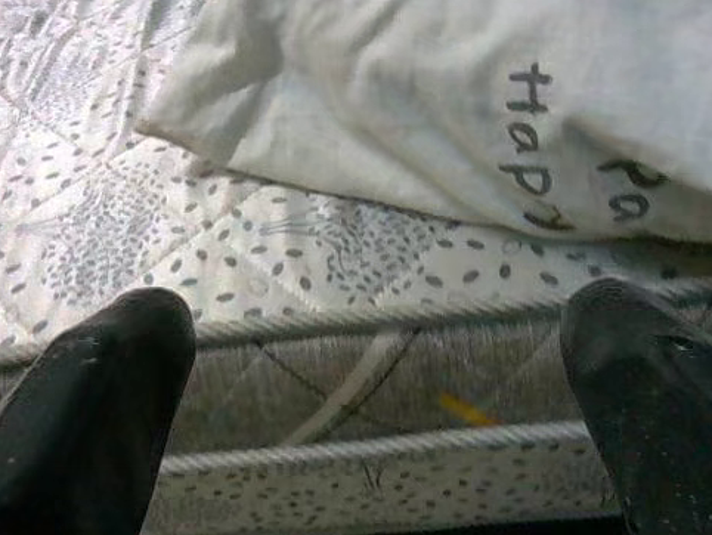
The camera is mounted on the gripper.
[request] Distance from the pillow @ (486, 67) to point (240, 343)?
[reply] Approx. 0.150 metres.
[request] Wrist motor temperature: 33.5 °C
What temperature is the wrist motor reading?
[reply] The wrist motor is reading 33.5 °C.
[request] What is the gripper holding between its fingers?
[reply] Nothing, it's open and empty.
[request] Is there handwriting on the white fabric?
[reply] Yes, there is.
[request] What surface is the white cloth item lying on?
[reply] A quilted, patterned mattress.
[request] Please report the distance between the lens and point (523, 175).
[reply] Approx. 0.247 metres.
